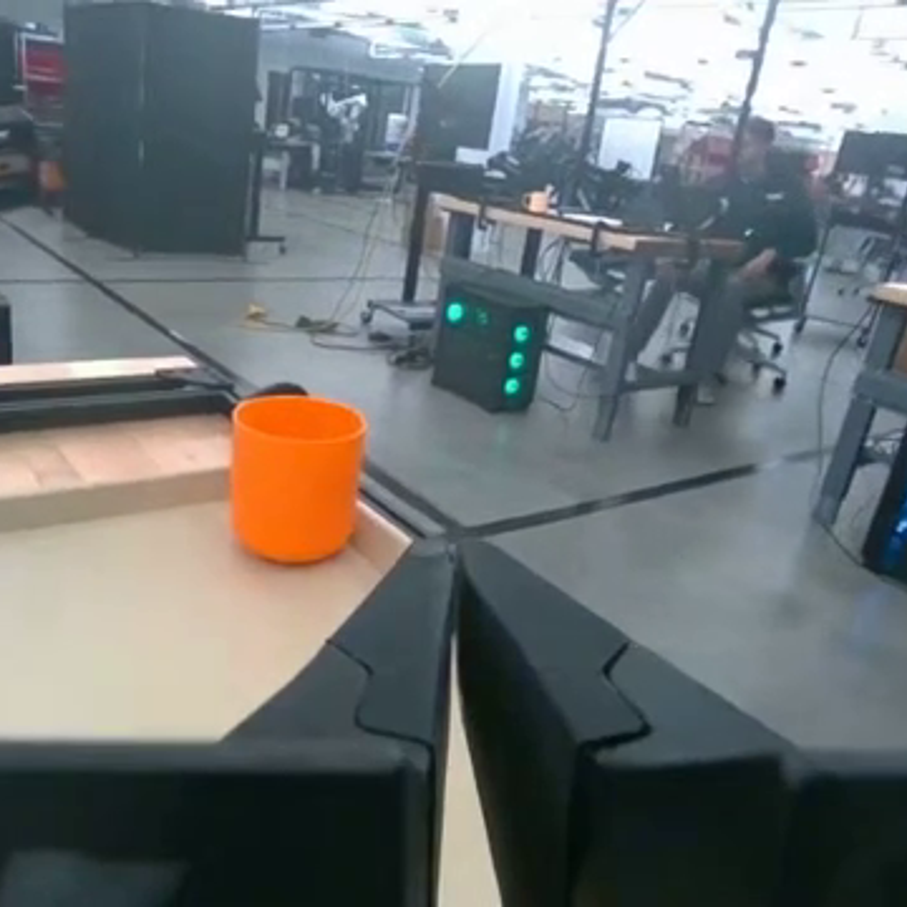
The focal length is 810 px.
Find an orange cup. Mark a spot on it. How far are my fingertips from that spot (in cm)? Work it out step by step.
Where the fingertips would meet: at (452, 585), depth ~ 10.9 cm
Orange cup: at (301, 479), depth ~ 50.3 cm
Forward = object depth - fingertip depth = 50.3 - 10.9 = 39.4 cm
Right of the fingertips ~ -5.5 cm
Down from the fingertips ~ 0.2 cm
Straight-line distance = sqrt(forward**2 + right**2 + down**2) = sqrt(39.4**2 + (-5.5)**2 + 0.2**2) = 39.8 cm
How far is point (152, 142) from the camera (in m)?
4.943
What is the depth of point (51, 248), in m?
5.360
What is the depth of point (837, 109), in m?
4.372
